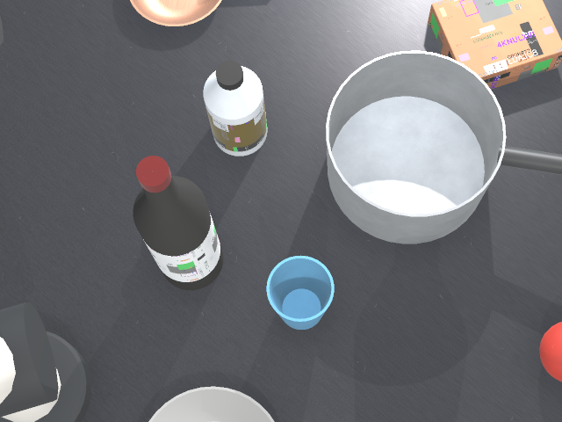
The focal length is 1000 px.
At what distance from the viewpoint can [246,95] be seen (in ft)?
3.65

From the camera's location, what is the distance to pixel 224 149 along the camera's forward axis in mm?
1222

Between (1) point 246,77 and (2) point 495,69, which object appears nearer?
(1) point 246,77

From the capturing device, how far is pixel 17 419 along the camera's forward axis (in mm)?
1076

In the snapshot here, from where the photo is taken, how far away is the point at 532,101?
124.1 centimetres

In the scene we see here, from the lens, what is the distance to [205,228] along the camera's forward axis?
1.02m

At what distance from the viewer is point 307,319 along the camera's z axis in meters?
1.06

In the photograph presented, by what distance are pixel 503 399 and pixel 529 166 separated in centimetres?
26.5

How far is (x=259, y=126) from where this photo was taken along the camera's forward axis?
3.861 feet

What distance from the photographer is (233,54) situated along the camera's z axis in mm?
1275

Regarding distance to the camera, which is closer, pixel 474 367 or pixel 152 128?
pixel 474 367

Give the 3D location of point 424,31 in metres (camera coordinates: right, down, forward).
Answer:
(0.184, -0.230, 1.276)

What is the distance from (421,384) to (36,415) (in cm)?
42.9

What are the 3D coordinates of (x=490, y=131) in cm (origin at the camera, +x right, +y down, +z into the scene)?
(24.5, -9.3, 116.4)

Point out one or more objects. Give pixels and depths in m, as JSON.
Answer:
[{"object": "box", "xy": [497, 38], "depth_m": 1.217}, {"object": "bottle", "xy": [176, 226], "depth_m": 0.983}, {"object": "cup", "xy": [300, 291], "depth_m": 1.171}]

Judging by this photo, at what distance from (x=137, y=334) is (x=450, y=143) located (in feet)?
1.45

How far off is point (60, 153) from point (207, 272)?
25.9 centimetres
